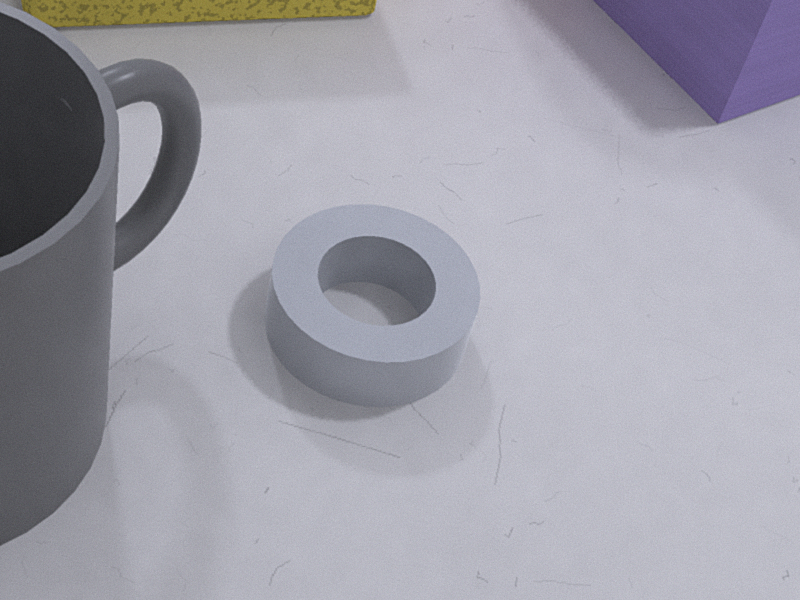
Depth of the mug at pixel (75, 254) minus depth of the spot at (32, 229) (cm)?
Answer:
-7.7 centimetres.
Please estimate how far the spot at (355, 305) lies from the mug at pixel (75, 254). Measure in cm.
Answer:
13.1 centimetres.
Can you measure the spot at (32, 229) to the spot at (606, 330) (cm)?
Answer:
16.2 centimetres.
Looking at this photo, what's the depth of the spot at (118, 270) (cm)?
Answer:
41.4 centimetres.
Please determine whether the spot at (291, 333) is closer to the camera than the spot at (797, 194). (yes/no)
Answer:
Yes.
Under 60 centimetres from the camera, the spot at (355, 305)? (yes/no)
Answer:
Yes.
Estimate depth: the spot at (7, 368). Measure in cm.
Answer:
30.6 centimetres.
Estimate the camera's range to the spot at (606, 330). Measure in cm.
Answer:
43.1 centimetres.
